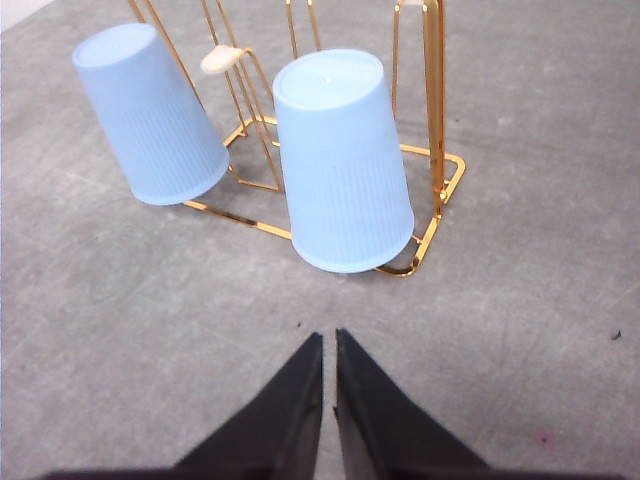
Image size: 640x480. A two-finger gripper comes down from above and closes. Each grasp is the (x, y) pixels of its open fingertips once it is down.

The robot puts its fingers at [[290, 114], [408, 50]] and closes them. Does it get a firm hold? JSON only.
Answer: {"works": false, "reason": "finger_hits_object"}

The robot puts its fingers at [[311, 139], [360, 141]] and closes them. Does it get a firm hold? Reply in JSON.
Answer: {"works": false, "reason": "too_narrow"}

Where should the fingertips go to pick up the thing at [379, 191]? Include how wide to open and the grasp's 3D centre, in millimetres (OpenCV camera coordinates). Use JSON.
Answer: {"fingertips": [[262, 154], [415, 121]], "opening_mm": 83, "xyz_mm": [5, -53, 241]}

